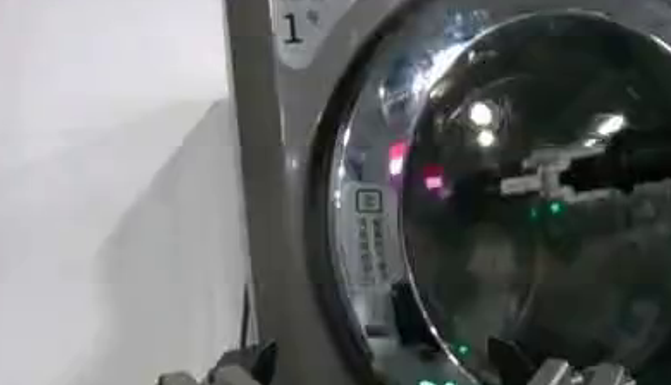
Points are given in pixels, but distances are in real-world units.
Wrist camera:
The straight-line distance between the point at (x=563, y=95) and the point at (x=496, y=0) is 5.3 inches.
The point at (x=666, y=356) appears at a camera distance of 24.0 inches.
Weighing the point at (x=78, y=150) against the point at (x=496, y=0) for camera distance, the nearer is the point at (x=496, y=0).
The scene depth at the point at (x=83, y=121) is 52.5 inches.
The range from the camera to the point at (x=563, y=95) is 25.7 inches.
For the point at (x=482, y=238) versus the point at (x=42, y=47), closer to the camera is the point at (x=482, y=238).
